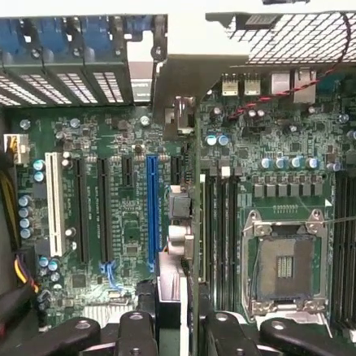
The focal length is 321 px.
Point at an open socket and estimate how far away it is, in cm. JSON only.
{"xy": [285, 264], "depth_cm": 28.2}
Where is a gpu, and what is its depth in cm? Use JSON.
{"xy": [172, 301], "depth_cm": 12.1}
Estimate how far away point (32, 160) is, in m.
0.269
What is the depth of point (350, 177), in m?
0.270
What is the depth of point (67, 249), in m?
0.276
